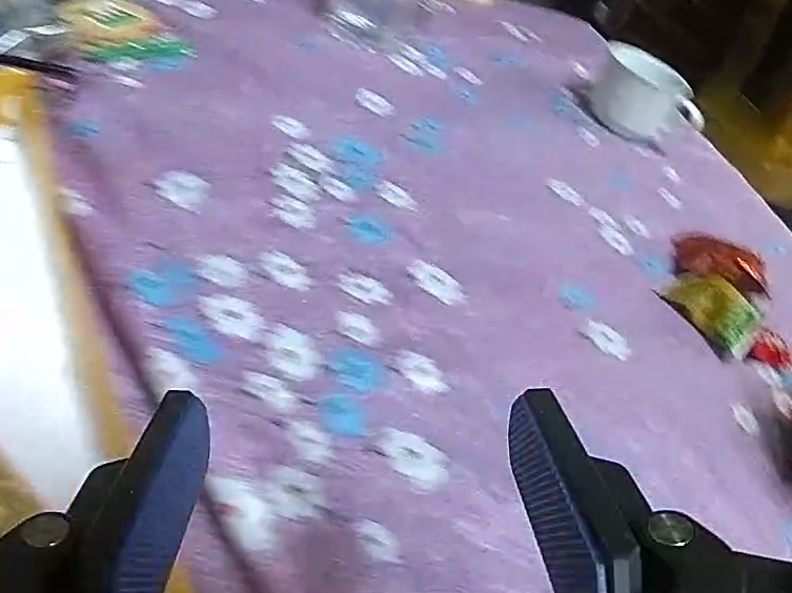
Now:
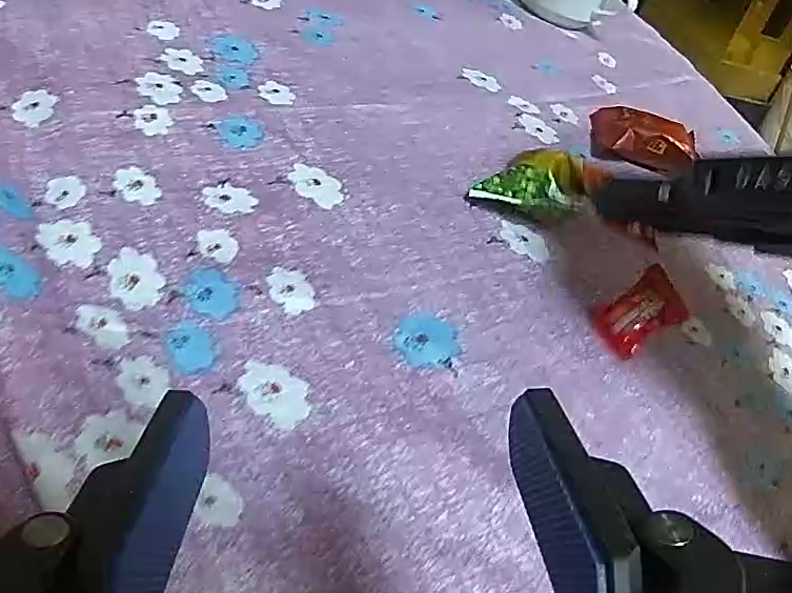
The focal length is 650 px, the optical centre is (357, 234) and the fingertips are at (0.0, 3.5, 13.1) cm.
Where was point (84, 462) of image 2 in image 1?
[278, 505]
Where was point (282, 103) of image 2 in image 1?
[402, 205]
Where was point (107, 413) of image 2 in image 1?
[290, 466]
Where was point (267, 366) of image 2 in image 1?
[407, 434]
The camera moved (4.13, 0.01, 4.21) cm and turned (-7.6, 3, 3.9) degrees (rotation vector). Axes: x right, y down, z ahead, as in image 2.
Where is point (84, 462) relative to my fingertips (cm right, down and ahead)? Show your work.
In image 1: (278, 505)
Lens distortion: too large to triangulate
Depth by eye ≈ 15.2 cm
Right of the camera ≈ -7.2 cm
Down from the camera ≈ 6.0 cm
From the fingertips = (right, down, depth) - fingertips = (-7.2, 6.0, 15.2) - (0.0, 3.5, 13.1) = (-7.2, 2.5, 2.1) cm
Between the fingers? no
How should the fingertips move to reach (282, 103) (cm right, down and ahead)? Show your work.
In image 1: (402, 205)
Lens distortion: small
Corrected for the turn = (402, 205) rotated by (7.6, -3, -3.9) degrees = (363, 116)
Parallax in x = 363 - 282 = 81 px
Pixels from centre = 363 - 357 = 6 px
Depth = (focal length * move right - pixels from centre * move ahead) / parallax = (650 * 4.13 - 6 * 4.21) / 81 = (2684.5 - 25.26) / 81 = 2659.24 / 81 = 32.8 cm
Right of the camera ≈ -3.9 cm
Down from the camera ≈ -6.7 cm
From the fingertips = (right, down, depth) - fingertips = (-3.9, -6.7, 32.8) - (0.0, 3.5, 13.1) = (-3.9, -10.2, 19.7) cm
Between the fingers? no
